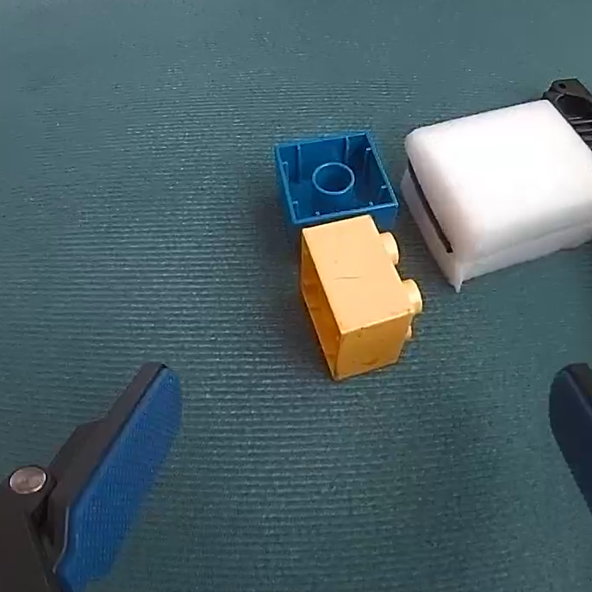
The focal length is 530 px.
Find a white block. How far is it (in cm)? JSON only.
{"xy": [514, 188], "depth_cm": 15.3}
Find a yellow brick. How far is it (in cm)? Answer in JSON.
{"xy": [362, 308], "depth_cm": 12.3}
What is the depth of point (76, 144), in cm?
19.2
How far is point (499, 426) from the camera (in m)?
0.136
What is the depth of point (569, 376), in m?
0.102
